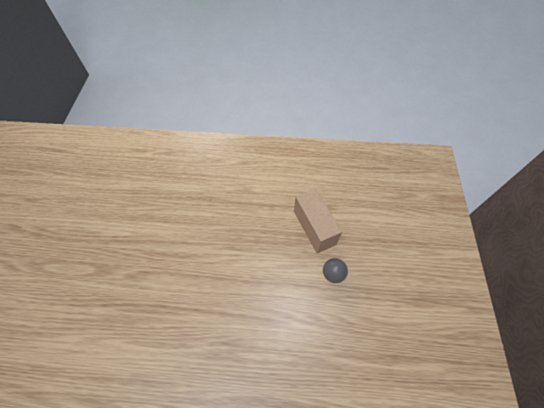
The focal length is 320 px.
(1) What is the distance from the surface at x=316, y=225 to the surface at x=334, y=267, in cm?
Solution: Roughly 7.5cm.
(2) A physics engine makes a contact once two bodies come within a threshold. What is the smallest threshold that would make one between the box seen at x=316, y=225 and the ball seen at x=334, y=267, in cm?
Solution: Roughly 2.4cm.
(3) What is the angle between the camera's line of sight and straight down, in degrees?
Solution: Roughly 29°.
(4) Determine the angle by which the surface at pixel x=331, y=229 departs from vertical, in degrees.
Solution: Roughly 90°.
